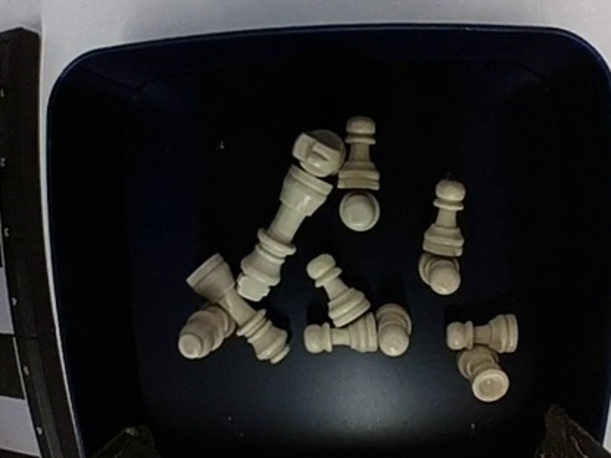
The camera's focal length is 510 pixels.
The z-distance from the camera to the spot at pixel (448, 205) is 17.9 cm.
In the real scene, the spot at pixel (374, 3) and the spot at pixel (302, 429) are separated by 18.2 cm, point to point.
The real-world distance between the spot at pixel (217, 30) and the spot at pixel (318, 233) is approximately 9.6 cm.
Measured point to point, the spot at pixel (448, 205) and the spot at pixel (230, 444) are 14.1 cm apart.
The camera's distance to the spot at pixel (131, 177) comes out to 20.9 cm.
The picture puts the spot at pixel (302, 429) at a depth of 20.9 cm.
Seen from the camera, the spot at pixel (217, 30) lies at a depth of 20.1 cm.
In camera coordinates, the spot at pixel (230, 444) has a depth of 21.4 cm.
